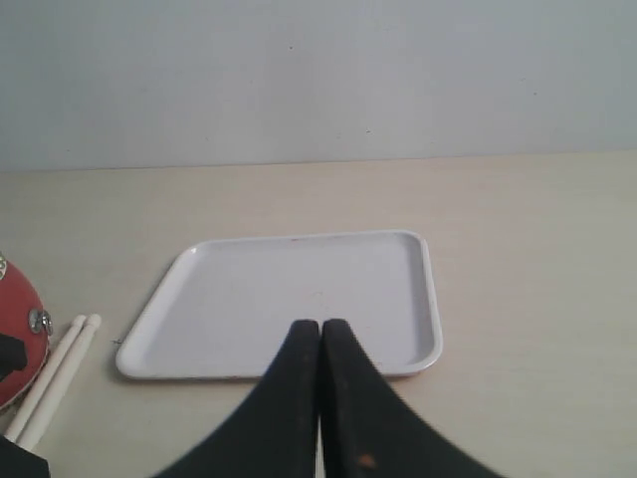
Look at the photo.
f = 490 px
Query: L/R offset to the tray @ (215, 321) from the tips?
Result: Left by 8.8 cm
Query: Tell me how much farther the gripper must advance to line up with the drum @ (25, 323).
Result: 24.4 cm
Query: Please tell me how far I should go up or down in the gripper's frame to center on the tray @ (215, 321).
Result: Down by 16.4 cm
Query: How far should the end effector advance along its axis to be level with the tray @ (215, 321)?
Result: 27.9 cm
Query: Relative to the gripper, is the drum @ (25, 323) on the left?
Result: Yes
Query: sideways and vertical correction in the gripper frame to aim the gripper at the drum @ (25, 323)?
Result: Left by 23.1 cm, then down by 14.2 cm
